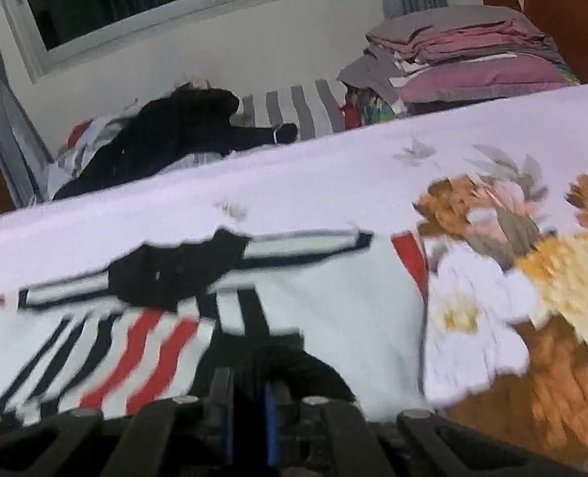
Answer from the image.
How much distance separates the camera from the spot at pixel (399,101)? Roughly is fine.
About 1056 millimeters.
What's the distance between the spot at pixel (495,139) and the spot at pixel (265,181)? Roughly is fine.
About 290 millimeters.
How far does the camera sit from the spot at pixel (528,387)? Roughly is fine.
About 266 millimeters.
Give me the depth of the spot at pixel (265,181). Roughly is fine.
About 573 millimeters.
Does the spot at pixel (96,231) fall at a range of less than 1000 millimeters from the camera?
Yes.
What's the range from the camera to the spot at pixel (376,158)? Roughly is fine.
About 554 millimeters.
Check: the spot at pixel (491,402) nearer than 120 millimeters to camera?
No.
